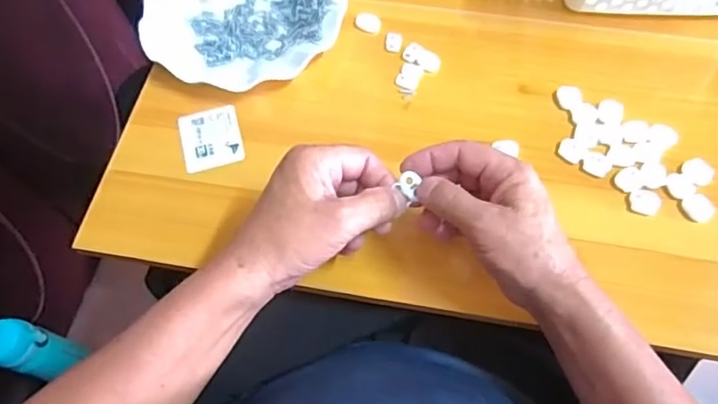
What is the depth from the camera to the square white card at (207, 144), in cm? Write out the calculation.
Edge pixels: (181, 148), (241, 132)
Real size across the view ≈ 5.3 cm
Size in pixels = √((241 - 181)² + (148 - 132)²) = 62 px
Focal length ≈ 560 px
Distance from the camera = focal length × real size / size in pixels = 560 × 5.3 / 62 = 47.9 cm
